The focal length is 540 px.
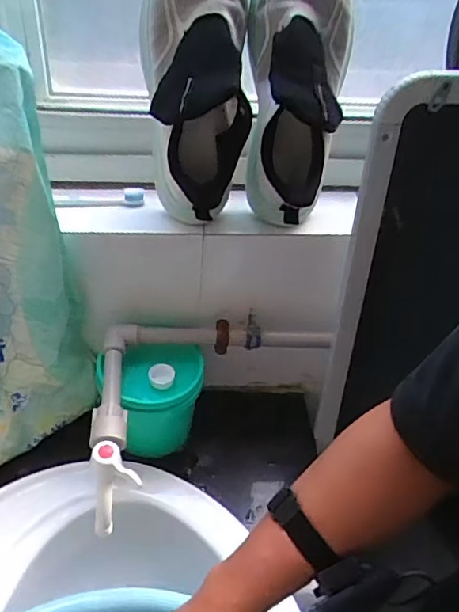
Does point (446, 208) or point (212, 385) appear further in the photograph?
point (212, 385)

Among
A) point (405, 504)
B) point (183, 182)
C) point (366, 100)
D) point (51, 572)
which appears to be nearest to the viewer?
point (405, 504)

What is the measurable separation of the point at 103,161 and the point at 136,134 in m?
0.06

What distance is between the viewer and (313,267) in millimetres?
650

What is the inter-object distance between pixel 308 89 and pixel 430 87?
109mm

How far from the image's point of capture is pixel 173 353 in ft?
2.14

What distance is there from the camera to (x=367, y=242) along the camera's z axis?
23.38 inches

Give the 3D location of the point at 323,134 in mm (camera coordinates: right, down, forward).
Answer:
(92, -170, 548)

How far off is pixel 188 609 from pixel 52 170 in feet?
1.66

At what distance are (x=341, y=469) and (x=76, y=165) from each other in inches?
18.56

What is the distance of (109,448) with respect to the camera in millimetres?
486

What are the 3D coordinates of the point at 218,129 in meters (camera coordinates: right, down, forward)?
(-0.012, -0.189, 0.586)

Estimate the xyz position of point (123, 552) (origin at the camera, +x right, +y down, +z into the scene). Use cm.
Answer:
(-13.1, 30.6, 65.2)

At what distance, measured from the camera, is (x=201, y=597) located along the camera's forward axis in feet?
1.40

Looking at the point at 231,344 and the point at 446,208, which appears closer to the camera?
the point at 446,208

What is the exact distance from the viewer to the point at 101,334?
0.68m

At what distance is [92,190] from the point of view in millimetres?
654

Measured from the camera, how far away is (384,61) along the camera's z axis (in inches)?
27.26

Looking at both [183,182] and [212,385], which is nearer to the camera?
[183,182]

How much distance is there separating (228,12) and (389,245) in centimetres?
28.5

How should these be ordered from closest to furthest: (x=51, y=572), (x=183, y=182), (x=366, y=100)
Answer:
1. (x=183, y=182)
2. (x=51, y=572)
3. (x=366, y=100)

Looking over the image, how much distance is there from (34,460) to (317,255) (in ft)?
1.41

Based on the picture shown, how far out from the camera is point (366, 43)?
655mm
